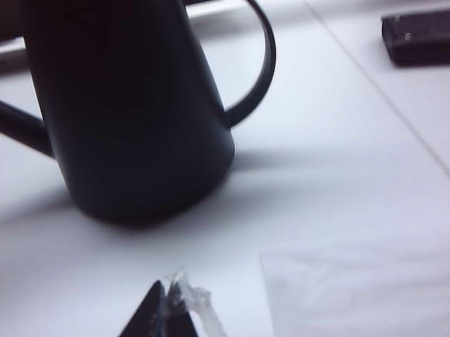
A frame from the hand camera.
To be in line with the spout, the fingertips should slide 137 mm left.
